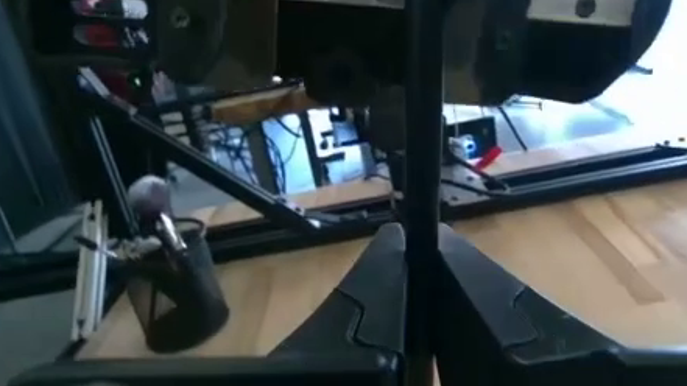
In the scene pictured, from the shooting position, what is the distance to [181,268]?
47.4cm

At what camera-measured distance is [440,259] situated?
0.088 metres

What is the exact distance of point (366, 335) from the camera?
2.49 inches

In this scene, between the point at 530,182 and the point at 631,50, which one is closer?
the point at 631,50

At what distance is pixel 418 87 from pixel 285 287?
0.486m

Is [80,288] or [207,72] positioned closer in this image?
[207,72]

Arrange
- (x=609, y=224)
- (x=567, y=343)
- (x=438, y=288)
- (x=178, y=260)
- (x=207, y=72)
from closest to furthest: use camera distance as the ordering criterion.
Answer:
(x=567, y=343) < (x=438, y=288) < (x=207, y=72) < (x=178, y=260) < (x=609, y=224)

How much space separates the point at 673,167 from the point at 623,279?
22.4 cm

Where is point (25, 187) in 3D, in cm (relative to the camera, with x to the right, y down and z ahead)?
(-188.2, -3.6, 312.5)

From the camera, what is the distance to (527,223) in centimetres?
56.7

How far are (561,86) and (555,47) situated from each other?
1.4 centimetres

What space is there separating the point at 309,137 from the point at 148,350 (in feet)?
6.650

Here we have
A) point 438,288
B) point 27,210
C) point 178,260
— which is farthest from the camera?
point 27,210

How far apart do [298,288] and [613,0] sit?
17.91 inches

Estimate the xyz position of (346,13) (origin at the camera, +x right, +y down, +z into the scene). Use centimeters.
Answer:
(0.1, -5.1, 14.2)

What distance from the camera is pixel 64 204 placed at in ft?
11.069

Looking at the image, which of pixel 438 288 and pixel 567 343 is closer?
pixel 567 343

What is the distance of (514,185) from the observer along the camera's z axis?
0.638 metres

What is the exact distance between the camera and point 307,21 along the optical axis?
5.66 inches

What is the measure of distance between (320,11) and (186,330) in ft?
1.366

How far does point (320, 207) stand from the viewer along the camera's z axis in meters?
0.682

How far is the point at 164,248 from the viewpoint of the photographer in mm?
461

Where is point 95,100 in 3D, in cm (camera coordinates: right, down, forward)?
(-26.9, -10.2, 56.5)
